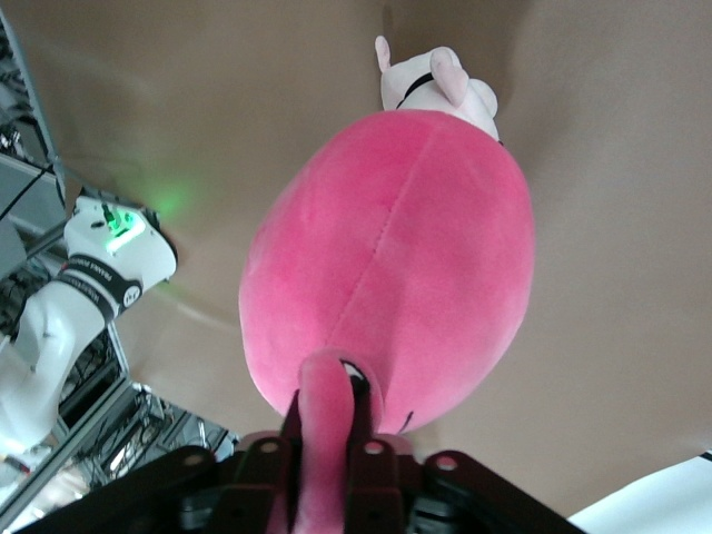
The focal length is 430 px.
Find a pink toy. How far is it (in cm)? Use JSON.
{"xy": [389, 267], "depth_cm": 16.7}
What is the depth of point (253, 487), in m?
0.094
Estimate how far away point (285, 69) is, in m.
0.513
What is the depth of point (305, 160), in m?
0.590
